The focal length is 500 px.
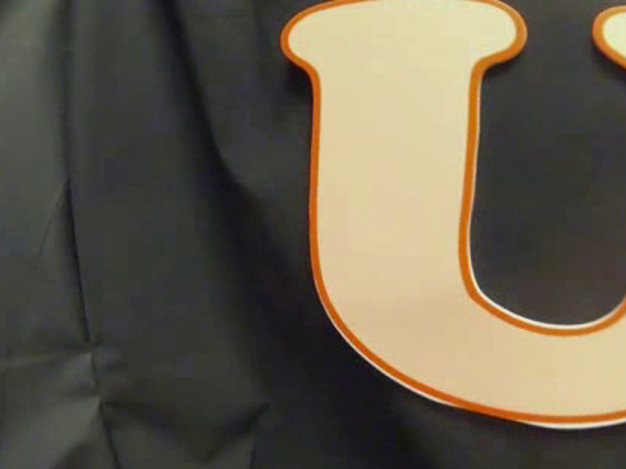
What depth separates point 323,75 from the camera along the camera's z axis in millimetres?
326

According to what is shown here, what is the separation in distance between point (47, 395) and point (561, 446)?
1.502ft

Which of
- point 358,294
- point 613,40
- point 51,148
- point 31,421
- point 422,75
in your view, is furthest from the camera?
point 51,148

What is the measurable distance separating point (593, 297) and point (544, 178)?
8.0cm

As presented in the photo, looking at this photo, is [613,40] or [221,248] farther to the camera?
[221,248]

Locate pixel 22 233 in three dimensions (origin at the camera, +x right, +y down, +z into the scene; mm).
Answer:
(-284, -14, 421)

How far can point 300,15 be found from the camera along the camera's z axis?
327 mm

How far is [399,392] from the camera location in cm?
31.8

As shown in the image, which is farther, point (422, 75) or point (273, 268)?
point (273, 268)

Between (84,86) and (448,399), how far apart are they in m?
0.48

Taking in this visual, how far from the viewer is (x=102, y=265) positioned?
45.1 cm

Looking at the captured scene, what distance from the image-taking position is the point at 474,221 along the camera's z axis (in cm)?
28.2

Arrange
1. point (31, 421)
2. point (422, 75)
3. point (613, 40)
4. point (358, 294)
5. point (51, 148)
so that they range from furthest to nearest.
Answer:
point (51, 148) > point (31, 421) > point (358, 294) > point (422, 75) > point (613, 40)

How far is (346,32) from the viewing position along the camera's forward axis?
1.019ft

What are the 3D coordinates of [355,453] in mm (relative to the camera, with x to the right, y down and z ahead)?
(38, 211, 378)

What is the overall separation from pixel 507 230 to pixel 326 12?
0.21m

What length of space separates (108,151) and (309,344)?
0.30 meters

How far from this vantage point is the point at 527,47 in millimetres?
249

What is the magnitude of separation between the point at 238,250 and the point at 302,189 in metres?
0.11

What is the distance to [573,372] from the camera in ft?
0.81

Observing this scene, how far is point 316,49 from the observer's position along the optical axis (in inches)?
12.80

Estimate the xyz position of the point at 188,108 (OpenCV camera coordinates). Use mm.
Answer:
(-121, -146, 463)

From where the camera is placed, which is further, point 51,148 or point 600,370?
point 51,148
